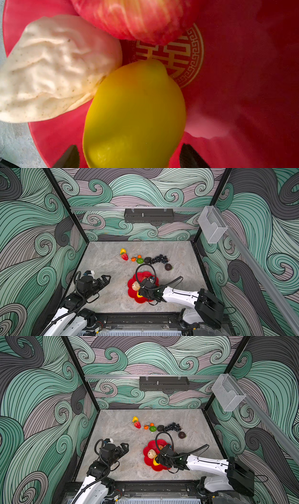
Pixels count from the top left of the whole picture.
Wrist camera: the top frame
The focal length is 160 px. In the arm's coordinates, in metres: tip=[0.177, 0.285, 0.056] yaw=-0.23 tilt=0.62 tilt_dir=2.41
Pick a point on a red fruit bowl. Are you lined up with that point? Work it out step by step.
Red fruit bowl: at (265, 45)
Where the gripper would land, going straight down: (157, 117)
Error right in the image ≈ 0.062 m
Error up in the image ≈ 0.060 m
Image right, in the arm's axes = (cos(yaw), sin(yaw)) = (cos(-0.23), sin(-0.23)) = (0.974, -0.228)
Image up, in the arm's axes = (-sin(yaw), cos(yaw)) = (0.228, 0.974)
Move = error right · image right + error up · image up = 0.062 · (0.974, -0.228) + 0.060 · (0.228, 0.974) = (0.074, 0.044) m
Target = tip + move = (0.177, 0.285) + (0.074, 0.044) = (0.251, 0.329) m
Length of the move = √(0.074² + 0.044²) = 0.086 m
Lined up (within 0.02 m)? 0.086 ≥ 0.02, so no
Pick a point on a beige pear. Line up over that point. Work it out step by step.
Beige pear: at (52, 71)
Where the gripper would land, going straight down: (157, 117)
Error right in the image ≈ -0.040 m
Error up in the image ≈ 0.045 m
Image right, in the arm's axes = (cos(yaw), sin(yaw)) = (cos(-0.23), sin(-0.23)) = (0.974, -0.228)
Image up, in the arm's axes = (-sin(yaw), cos(yaw)) = (0.228, 0.974)
Move = error right · image right + error up · image up = -0.040 · (0.974, -0.228) + 0.045 · (0.228, 0.974) = (-0.029, 0.053) m
Target = tip + move = (0.177, 0.285) + (-0.029, 0.053) = (0.148, 0.338) m
Length of the move = √((-0.029)² + 0.053²) = 0.060 m
Lined up before the move (within 0.02 m)? 0.060 ≥ 0.02, so no
